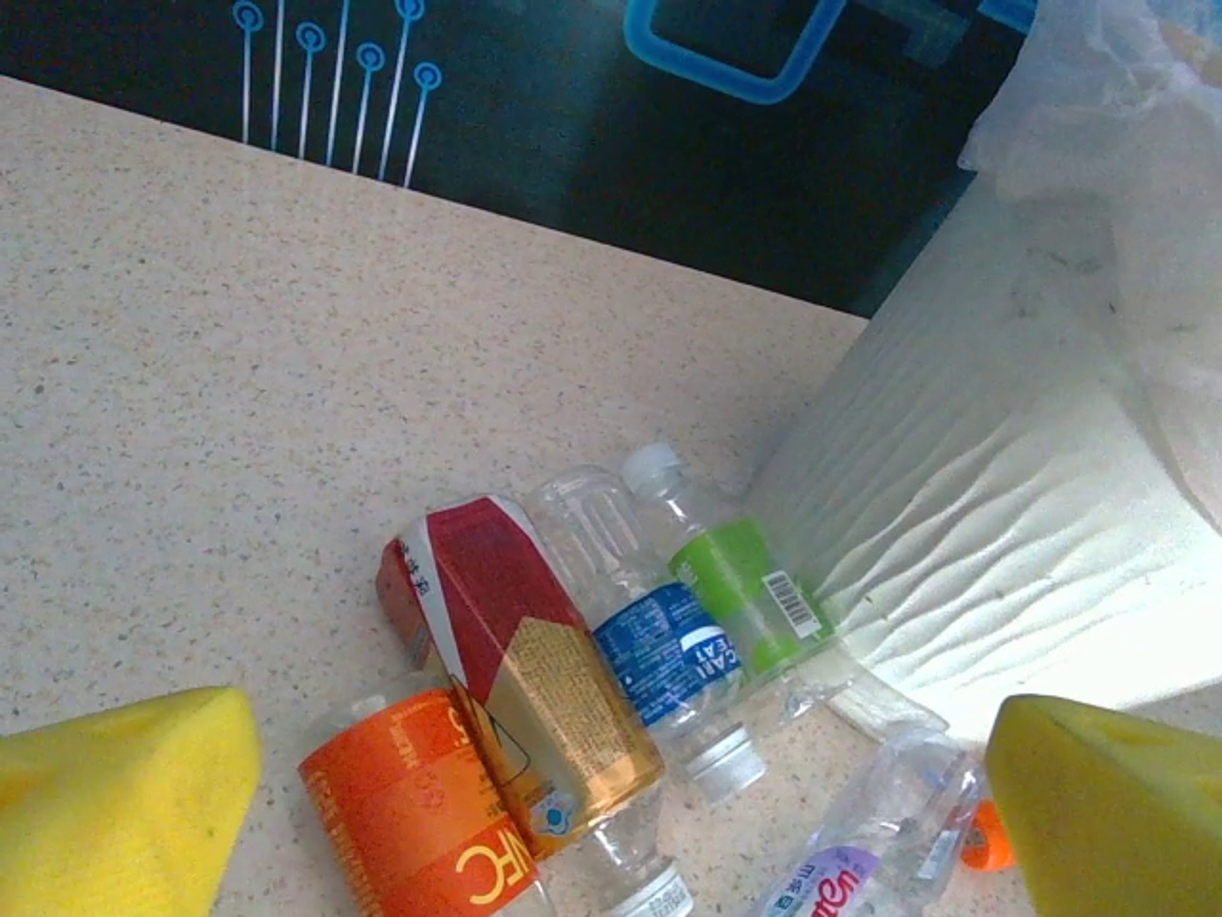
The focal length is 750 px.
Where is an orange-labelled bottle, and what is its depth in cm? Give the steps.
Pixel: (411, 849)
Opposite edges: (341, 860), (493, 789)
Span in the image = sqrt((493 - 341)**2 + (860 - 789)**2) = 168 px
True span ~ 5.4 cm
Depth = focal length * true span / span in the image = 750 * 5.4 / 168 = 24.1 cm
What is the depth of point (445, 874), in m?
0.24
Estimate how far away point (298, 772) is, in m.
0.26
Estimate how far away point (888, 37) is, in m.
0.49
